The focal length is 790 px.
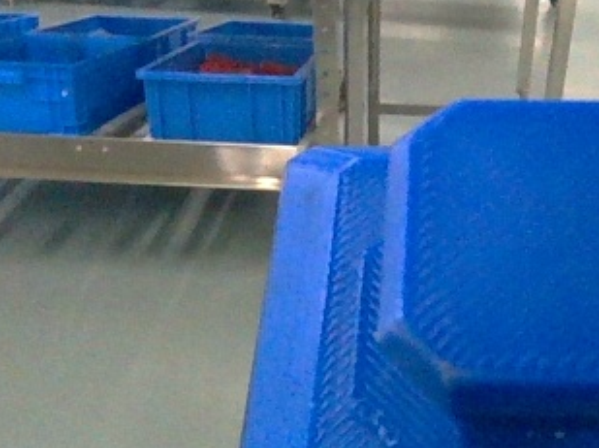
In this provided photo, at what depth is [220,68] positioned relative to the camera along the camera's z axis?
2.144 m

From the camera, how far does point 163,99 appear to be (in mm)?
1809

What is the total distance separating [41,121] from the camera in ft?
6.240

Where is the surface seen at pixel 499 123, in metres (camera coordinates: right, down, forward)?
(0.017, -0.009, 0.065)

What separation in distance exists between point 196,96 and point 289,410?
1.766m

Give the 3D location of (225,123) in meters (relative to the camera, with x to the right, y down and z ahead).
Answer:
(-0.156, -0.222, 1.807)

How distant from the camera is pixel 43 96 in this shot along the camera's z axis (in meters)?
1.875

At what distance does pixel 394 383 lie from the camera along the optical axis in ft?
0.206

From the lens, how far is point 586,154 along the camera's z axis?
0.063 metres

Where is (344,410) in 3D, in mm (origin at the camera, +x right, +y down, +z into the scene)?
(4, 15, 62)

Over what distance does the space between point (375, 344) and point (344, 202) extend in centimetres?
1.4

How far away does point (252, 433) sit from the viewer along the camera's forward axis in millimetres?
64

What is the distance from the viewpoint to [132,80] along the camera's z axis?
2.117 m

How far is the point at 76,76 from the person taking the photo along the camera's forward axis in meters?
1.853
